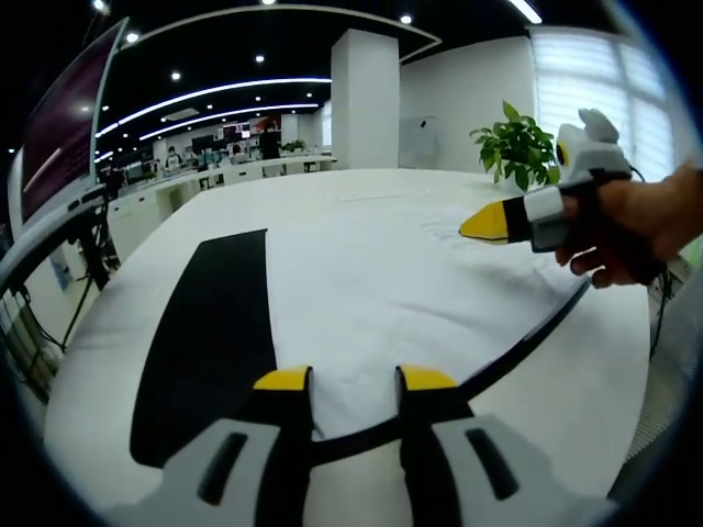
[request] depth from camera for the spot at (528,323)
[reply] ~5.3 inches
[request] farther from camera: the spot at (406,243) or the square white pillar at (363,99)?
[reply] The square white pillar at (363,99)
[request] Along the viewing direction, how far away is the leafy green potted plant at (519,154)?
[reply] ~24.0 inches
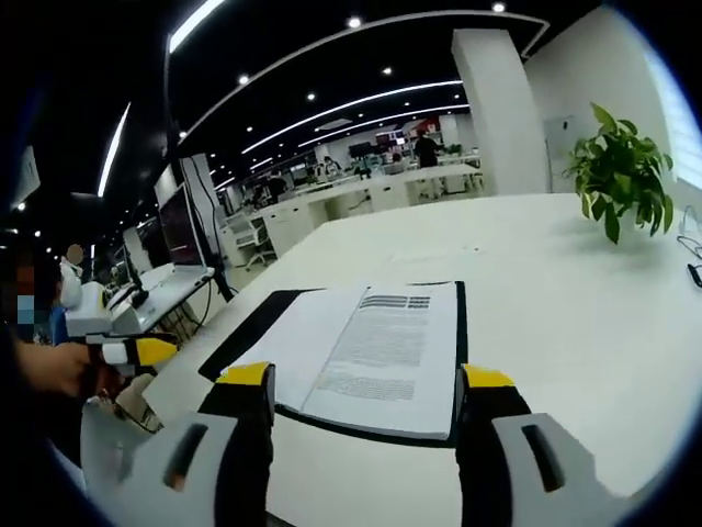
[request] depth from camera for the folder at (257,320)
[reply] ~19.7 inches
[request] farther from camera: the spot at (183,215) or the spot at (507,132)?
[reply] The spot at (507,132)
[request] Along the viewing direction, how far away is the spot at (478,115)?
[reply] ~80.4 inches
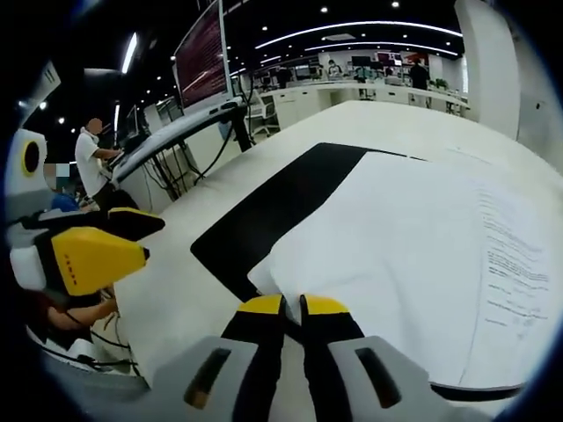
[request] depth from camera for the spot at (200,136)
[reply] ~61.0 inches
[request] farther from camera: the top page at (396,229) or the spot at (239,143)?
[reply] The spot at (239,143)
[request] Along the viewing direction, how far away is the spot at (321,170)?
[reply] ~10.9 inches
